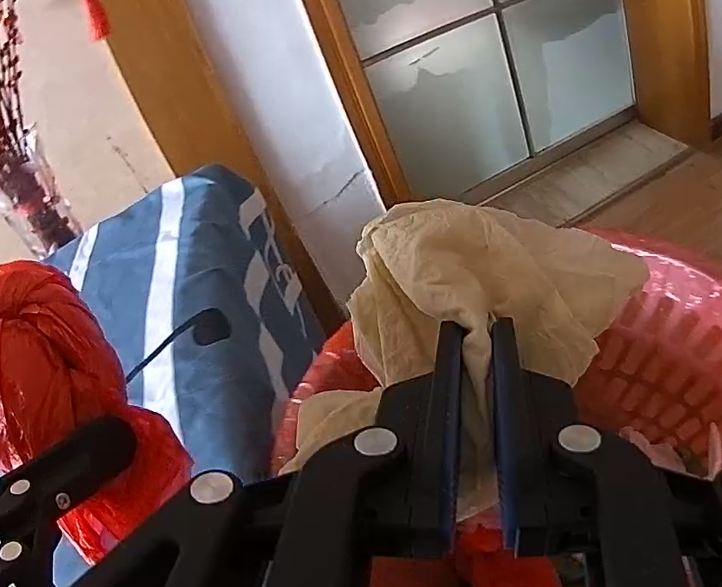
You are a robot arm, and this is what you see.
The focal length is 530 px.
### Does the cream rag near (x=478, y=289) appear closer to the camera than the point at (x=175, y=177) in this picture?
yes

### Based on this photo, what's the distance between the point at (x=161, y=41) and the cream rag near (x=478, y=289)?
90.3 cm

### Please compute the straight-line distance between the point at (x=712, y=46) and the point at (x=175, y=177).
145.3 cm

